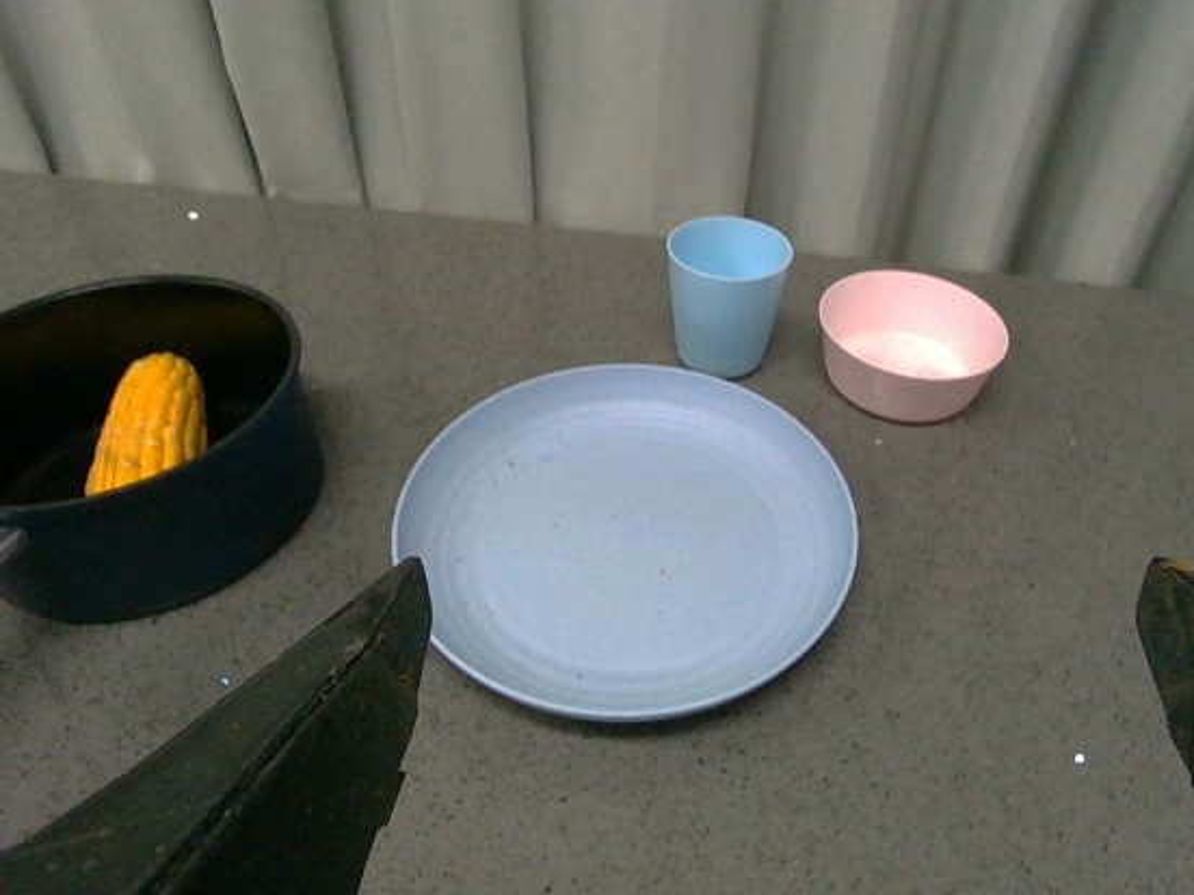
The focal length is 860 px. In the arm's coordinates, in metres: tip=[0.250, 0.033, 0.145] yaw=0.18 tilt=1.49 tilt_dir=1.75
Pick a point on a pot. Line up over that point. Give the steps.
Pot: at (146, 548)
Spot straight below the gripper: below the picture
Gap right in the picture ≈ -0.234 m
Gap up in the picture ≈ 0.190 m
Picture right, in the arm's axes = (cos(yaw), sin(yaw)) = (cos(0.18), sin(0.18)) = (0.984, 0.179)
Picture up, in the arm's axes = (-sin(yaw), cos(yaw)) = (-0.179, 0.984)
Move = gap right × picture right + gap up × picture up = -0.234 × (0.984, 0.179) + 0.190 × (-0.179, 0.984) = (-0.264, 0.145) m
Goal = tip + move = (0.250, 0.033) + (-0.264, 0.145) = (-0.014, 0.178) m
Length of the move = √((-0.264)² + 0.145²) = 0.301 m
Lined up already (within 0.02 m)? 0.301 ≥ 0.02, so no
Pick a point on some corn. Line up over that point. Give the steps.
Corn: at (156, 420)
Spot straight below the gripper: below the picture
Gap right in the picture ≈ -0.267 m
Gap up in the picture ≈ 0.268 m
Picture right, in the arm's axes = (cos(yaw), sin(yaw)) = (cos(0.18), sin(0.18)) = (0.984, 0.179)
Picture up, in the arm's axes = (-sin(yaw), cos(yaw)) = (-0.179, 0.984)
Move = gap right × picture right + gap up × picture up = -0.267 × (0.984, 0.179) + 0.268 × (-0.179, 0.984) = (-0.311, 0.216) m
Goal = tip + move = (0.250, 0.033) + (-0.311, 0.216) = (-0.061, 0.249) m
Length of the move = √((-0.311)² + 0.216²) = 0.379 m
Lined up already (within 0.02 m)? 0.379 ≥ 0.02, so no
